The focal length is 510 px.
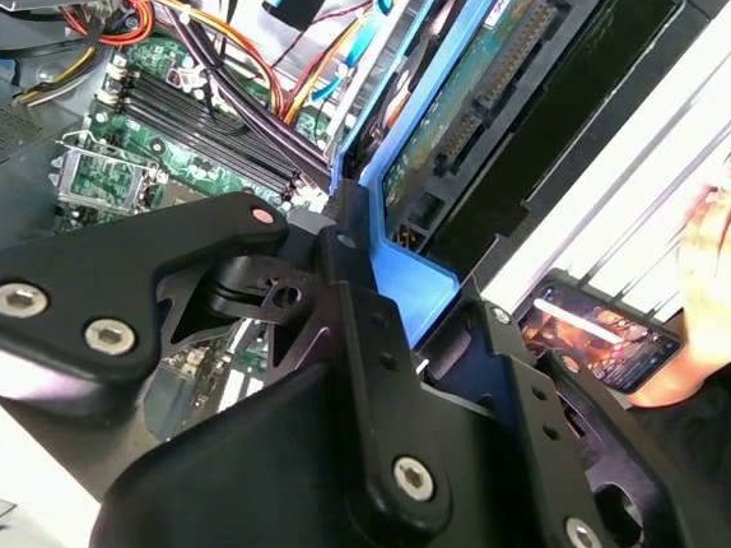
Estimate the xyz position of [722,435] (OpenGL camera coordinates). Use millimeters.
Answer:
(386, -174, -548)

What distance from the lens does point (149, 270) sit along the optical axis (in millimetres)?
79

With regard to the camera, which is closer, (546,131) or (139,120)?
(546,131)

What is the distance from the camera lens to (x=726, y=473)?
0.53 meters

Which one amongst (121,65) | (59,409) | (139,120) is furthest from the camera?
(139,120)

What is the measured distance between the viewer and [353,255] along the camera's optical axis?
4.49 inches

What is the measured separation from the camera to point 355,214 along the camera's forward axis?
5.23 inches

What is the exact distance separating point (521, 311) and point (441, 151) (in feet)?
1.17

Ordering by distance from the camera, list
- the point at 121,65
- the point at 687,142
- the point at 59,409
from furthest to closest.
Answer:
the point at 687,142
the point at 121,65
the point at 59,409

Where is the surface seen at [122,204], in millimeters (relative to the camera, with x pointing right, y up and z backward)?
(-193, 55, -395)

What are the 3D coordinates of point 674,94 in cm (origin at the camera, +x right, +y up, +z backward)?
(22.6, 13.1, -36.6)

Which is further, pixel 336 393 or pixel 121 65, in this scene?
pixel 121 65

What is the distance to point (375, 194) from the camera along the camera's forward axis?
148mm

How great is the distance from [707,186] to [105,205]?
0.48 m

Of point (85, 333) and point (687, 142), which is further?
point (687, 142)

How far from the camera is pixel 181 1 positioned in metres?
0.25

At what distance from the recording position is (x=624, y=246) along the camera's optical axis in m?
0.43

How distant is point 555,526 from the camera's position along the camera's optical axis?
0.07 m

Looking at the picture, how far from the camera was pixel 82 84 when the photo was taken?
35.7 centimetres

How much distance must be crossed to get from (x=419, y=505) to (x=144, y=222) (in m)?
0.07

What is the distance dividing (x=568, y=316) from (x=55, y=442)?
1.496ft

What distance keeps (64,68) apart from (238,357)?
0.28m

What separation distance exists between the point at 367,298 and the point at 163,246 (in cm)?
3.7
